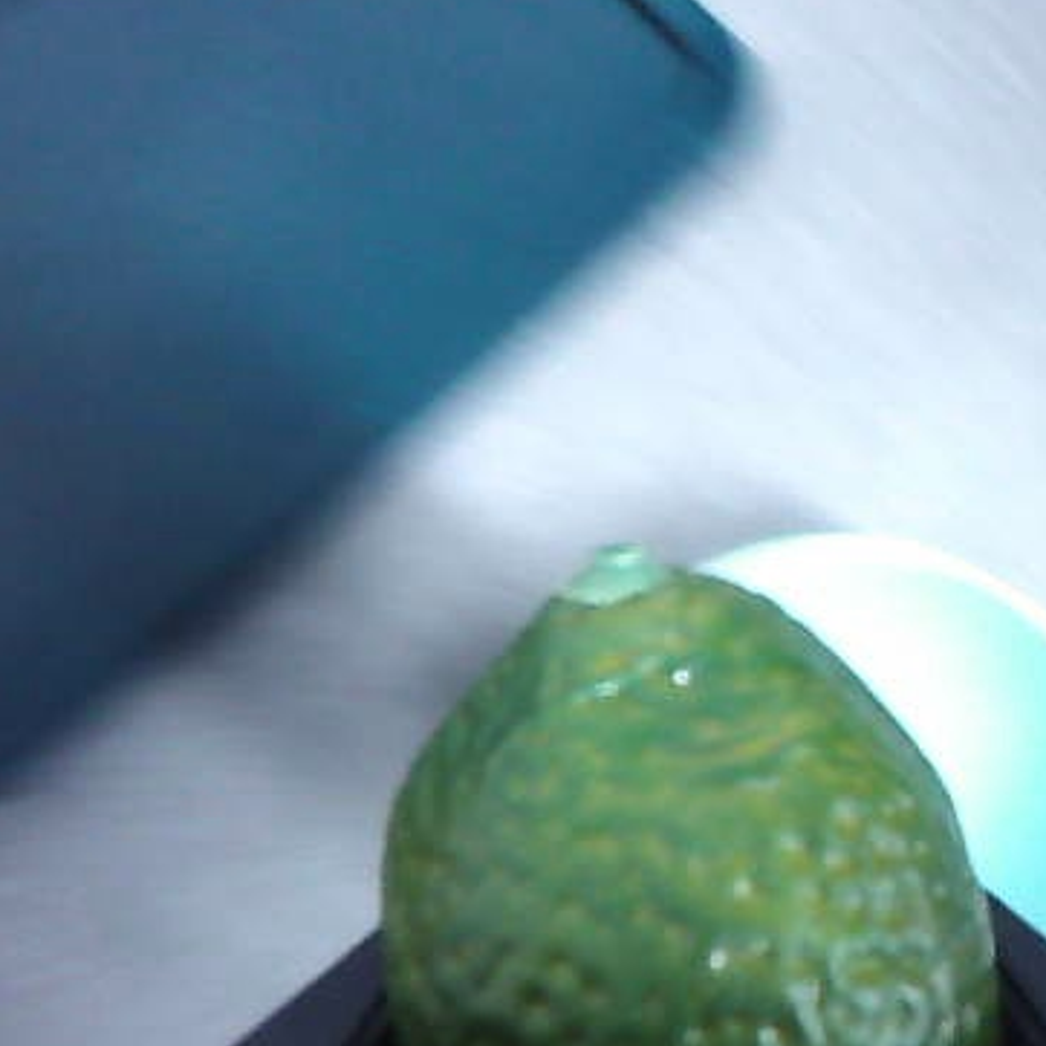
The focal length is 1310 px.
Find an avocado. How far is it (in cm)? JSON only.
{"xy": [689, 957], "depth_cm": 8.1}
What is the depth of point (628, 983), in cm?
8.1
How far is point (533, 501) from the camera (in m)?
0.309
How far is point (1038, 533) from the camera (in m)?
0.335
